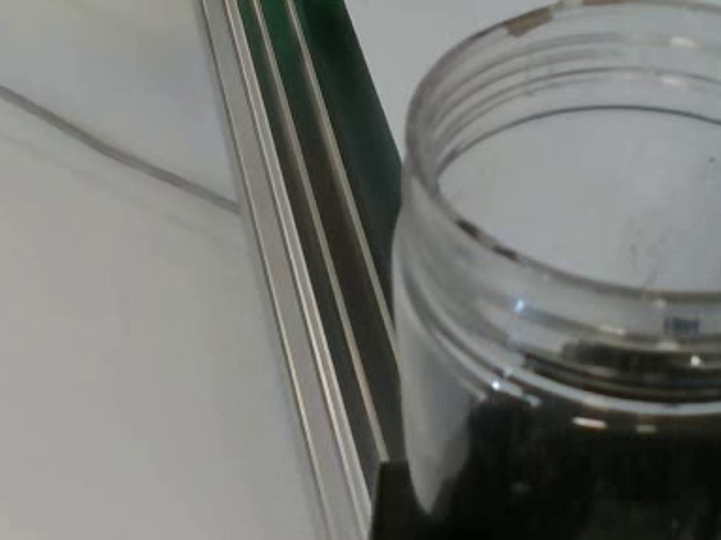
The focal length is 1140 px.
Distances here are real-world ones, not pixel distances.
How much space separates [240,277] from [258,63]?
0.498ft

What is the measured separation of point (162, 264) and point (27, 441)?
16.6 centimetres

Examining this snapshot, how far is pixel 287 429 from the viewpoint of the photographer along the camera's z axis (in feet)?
2.31

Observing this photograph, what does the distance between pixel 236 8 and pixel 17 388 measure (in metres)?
0.34

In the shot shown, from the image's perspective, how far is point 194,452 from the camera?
66.7 cm

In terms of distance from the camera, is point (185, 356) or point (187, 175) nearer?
point (185, 356)

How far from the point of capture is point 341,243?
70.7 centimetres

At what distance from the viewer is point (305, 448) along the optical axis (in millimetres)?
657

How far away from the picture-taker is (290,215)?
0.71m

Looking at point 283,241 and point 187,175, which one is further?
point 187,175

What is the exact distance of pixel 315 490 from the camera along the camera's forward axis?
64.5 centimetres

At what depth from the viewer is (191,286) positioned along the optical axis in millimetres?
748

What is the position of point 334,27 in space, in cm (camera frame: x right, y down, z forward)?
(-2.1, -19.1, 90.8)

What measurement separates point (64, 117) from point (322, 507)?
13.49 inches

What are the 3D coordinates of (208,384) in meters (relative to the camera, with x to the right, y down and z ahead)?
(-0.094, 0.071, 0.703)

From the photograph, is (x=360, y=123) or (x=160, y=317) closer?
(x=160, y=317)

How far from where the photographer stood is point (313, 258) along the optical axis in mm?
687

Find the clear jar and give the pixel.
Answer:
(654,341)
